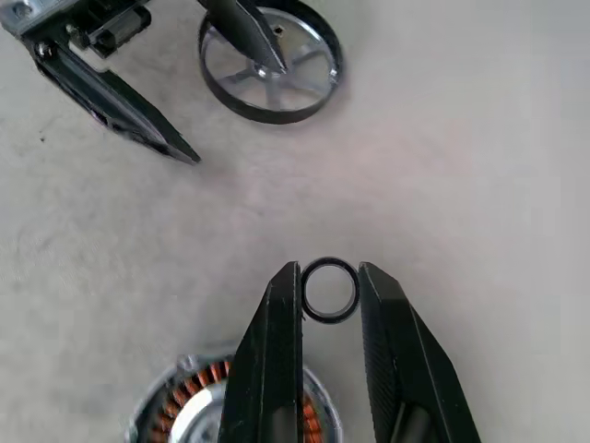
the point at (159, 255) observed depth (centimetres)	18.8
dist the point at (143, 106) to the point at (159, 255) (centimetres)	7.8
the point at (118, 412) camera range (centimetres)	16.7
